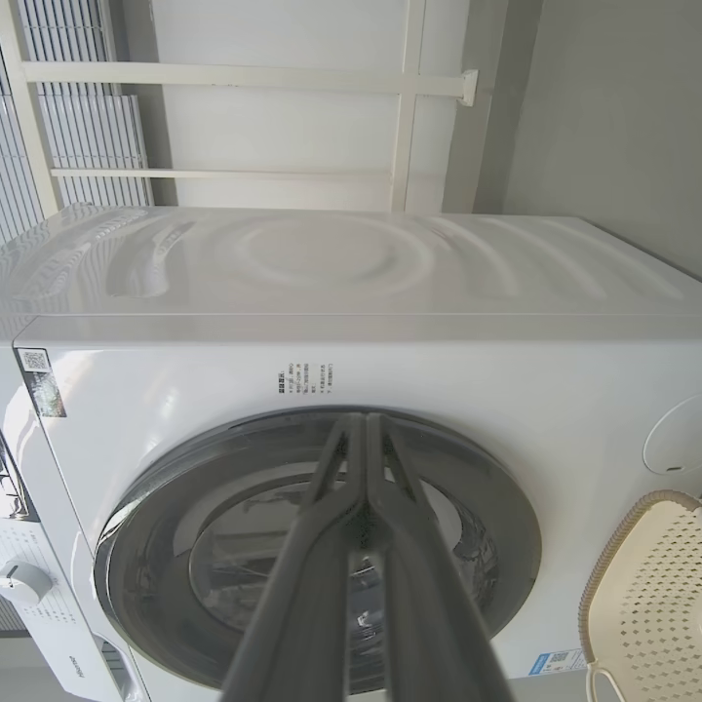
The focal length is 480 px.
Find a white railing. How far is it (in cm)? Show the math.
Pixel: (407, 84)
Edges: (15, 108), (414, 108)
Apparent span = 414 - 15 = 399 px
True span ≈ 89.6 cm
Distance from the camera = focal length · true span / apparent span = 480 · 89.6 / 399 = 107.8 cm
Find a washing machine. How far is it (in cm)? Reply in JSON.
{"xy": [130, 369], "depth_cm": 39.4}
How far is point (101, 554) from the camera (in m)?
0.458
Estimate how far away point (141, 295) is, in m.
0.476
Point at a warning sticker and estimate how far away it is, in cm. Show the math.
Pixel: (307, 378)
Edges: (276, 378), (333, 378)
Apparent span = 333 - 276 = 57 px
True span ≈ 4.9 cm
Distance from the camera = focal length · true span / apparent span = 480 · 4.9 / 57 = 41.3 cm
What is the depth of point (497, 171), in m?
1.089
